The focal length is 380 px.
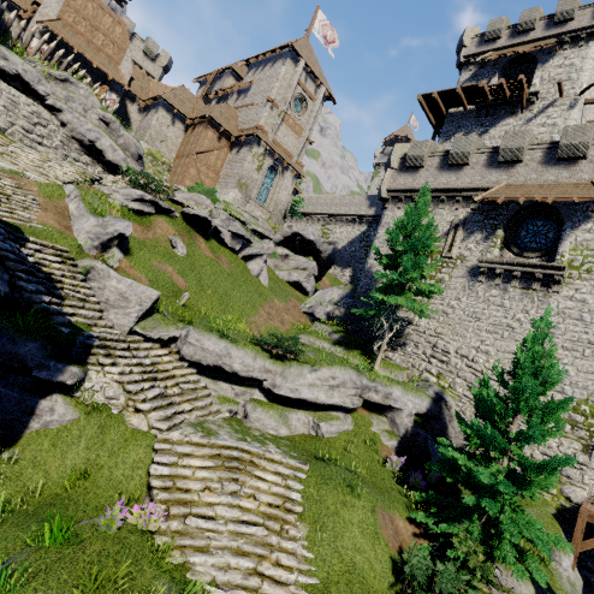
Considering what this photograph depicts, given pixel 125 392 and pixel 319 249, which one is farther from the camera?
pixel 319 249

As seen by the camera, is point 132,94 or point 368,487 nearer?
point 368,487

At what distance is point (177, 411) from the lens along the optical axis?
11.7 m

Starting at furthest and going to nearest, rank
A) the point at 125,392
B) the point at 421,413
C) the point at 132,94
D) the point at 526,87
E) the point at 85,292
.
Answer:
the point at 132,94 → the point at 526,87 → the point at 421,413 → the point at 85,292 → the point at 125,392

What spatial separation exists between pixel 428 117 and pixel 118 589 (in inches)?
1481

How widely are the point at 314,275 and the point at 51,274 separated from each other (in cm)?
2345

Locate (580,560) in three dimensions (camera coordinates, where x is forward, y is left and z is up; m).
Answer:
(14.09, -10.89, -10.14)

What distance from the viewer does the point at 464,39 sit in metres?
32.9

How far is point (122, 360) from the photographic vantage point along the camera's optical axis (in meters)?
11.5

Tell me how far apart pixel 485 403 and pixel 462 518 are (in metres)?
3.29

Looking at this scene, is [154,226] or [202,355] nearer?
[202,355]

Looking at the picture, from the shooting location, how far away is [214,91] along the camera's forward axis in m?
40.9

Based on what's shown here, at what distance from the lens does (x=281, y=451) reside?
39.0 ft

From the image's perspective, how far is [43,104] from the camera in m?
21.5

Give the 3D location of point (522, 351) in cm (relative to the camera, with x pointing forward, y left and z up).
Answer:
(1188, -720, -174)

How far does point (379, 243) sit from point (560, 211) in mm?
10537

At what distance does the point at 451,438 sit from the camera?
15.5 metres

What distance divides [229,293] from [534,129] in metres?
25.0

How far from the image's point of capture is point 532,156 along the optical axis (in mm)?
20846

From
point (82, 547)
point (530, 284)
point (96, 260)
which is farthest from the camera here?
point (530, 284)

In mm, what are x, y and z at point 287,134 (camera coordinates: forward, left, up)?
(36412, 774, 15304)

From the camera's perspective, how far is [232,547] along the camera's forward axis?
8.64m

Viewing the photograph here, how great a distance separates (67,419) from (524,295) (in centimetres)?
2000
